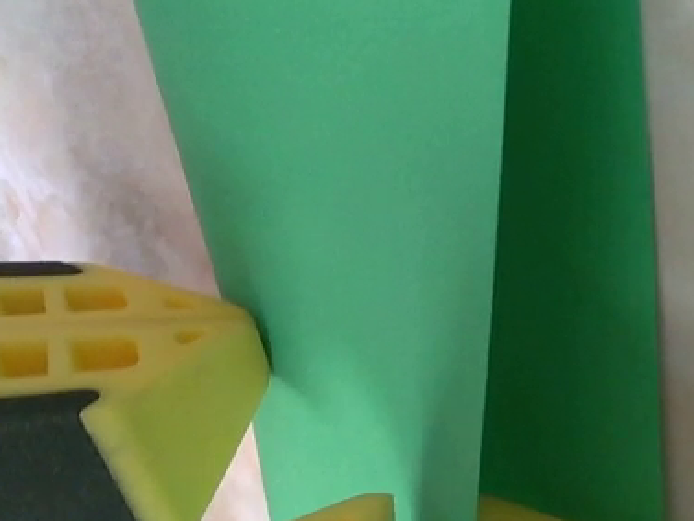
Q1. Estimate the distance between the camera and the spot at (15, 92). No need to be exact. Reply in plain English.
A1. 207 mm from the camera.

Q2. Judging from the image, how far is the paper seen at (369, 137) from the spot at (164, 52)? No need to be exact. Reply in plain English.
A2. Around 60 mm.

Q3. Would you say the paper seen at (369, 137) sits under 200 mm away from the camera? (Y/N)
A3. Y.

Q4. Is the camera more than 50 mm away from the spot at (317, 367)? (Y/N)
A4. Y.

Q5. Say how far the spot at (284, 358) is from the spot at (15, 92). No need to be exact. Reply in plain English.
A5. Looks like 129 mm.

Q6. With the spot at (555, 433) as zero, what's the depth of the spot at (284, 358)? No need to be exact. Reply in plain English.
A6. by 42 mm

Q7. dist the spot at (317, 367) to the spot at (402, 424)? No need to be exact. Reply in plain English.
A7. I get 23 mm.

Q8. please estimate depth for the spot at (207, 426)
No need to be exact. Reply in plain English.
A8. 115 mm.

